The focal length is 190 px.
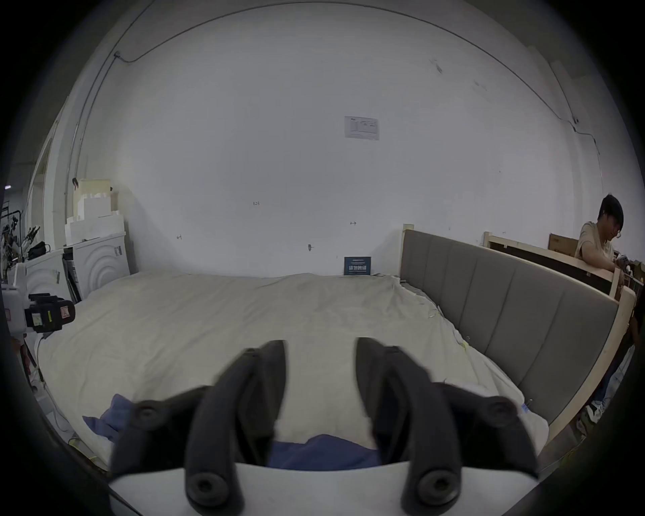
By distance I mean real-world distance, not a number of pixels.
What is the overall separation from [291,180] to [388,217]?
666 millimetres

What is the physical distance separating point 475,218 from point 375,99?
46.50 inches

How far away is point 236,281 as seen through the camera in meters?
1.057

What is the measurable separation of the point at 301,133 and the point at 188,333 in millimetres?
1220

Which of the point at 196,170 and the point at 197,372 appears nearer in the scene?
the point at 197,372

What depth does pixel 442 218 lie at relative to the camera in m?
1.193

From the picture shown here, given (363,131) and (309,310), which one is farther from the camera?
(363,131)

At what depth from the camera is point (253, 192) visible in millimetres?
1119

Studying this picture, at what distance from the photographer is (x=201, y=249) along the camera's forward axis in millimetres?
1185

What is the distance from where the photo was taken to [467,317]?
0.503 metres

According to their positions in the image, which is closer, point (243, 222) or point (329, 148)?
point (329, 148)

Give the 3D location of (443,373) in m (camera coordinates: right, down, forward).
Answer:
(0.315, 0.300, 0.374)

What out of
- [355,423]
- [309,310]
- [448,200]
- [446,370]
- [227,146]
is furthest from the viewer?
[448,200]

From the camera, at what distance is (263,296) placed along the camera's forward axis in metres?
0.868

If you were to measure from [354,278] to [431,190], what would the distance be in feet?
2.697

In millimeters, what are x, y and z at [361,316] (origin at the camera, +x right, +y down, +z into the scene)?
(147, 221, 696)

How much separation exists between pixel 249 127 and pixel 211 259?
940 millimetres

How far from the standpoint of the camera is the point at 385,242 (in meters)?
1.220

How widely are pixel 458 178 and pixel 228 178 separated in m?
1.648

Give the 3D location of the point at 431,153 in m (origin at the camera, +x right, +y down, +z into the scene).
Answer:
(0.772, -0.745, 1.082)

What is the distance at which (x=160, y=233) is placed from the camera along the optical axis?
1.142m

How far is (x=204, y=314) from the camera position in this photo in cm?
66.3

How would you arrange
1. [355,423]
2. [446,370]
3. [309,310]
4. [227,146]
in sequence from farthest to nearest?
[227,146] → [309,310] → [446,370] → [355,423]
